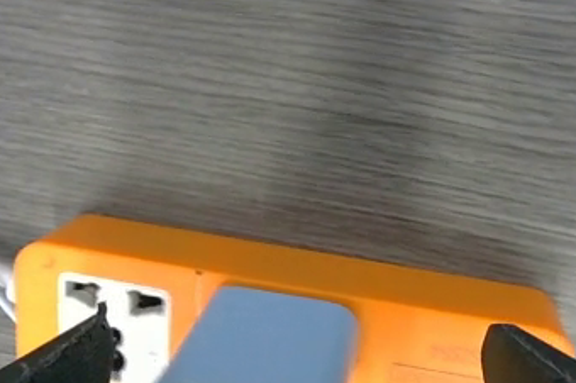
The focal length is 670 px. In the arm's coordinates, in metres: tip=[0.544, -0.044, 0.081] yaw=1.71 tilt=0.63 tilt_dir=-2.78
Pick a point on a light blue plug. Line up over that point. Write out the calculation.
Light blue plug: at (261, 366)
Spot straight below the gripper: (320, 298)
Error right in the picture ~ -0.009 m
Error up in the picture ~ -0.008 m
Picture right, in the arm's axes = (cos(yaw), sin(yaw)) = (cos(1.71), sin(1.71)) = (-0.139, 0.990)
Picture up, in the arm's axes = (-sin(yaw), cos(yaw)) = (-0.990, -0.139)
Move = error right * picture right + error up * picture up = -0.009 * (-0.139, 0.990) + (-0.008) * (-0.990, -0.139) = (0.009, -0.008) m
Target = tip + move = (0.544, -0.044) + (0.009, -0.008) = (0.553, -0.052) m
Length of the move = sqrt(0.009**2 + (-0.008)**2) = 0.012 m
Lined up already (within 0.02 m)? 0.012 < 0.02, so yes
